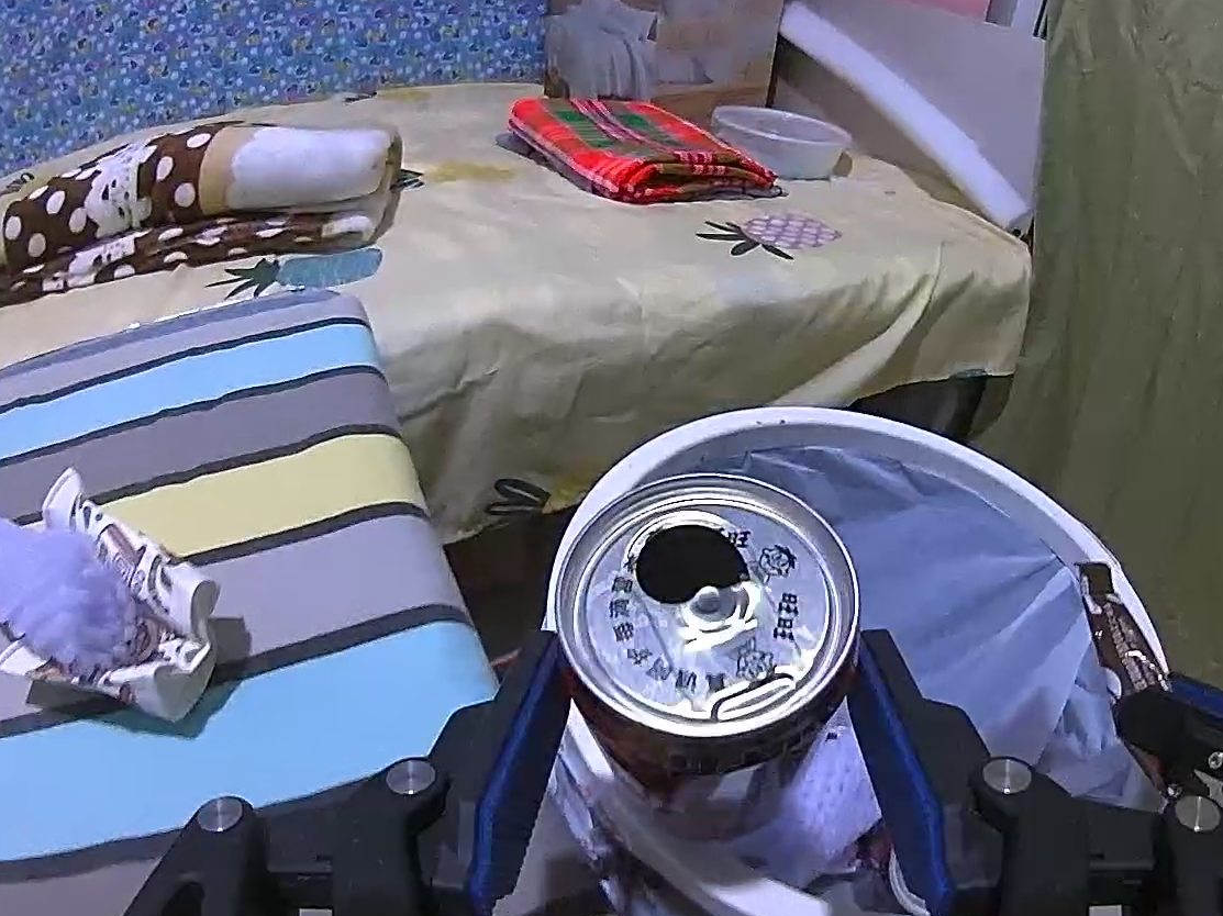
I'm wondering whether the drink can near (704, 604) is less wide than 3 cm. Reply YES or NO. NO.
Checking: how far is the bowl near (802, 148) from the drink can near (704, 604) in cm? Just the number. 102.9
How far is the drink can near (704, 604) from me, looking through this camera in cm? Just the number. 10.7
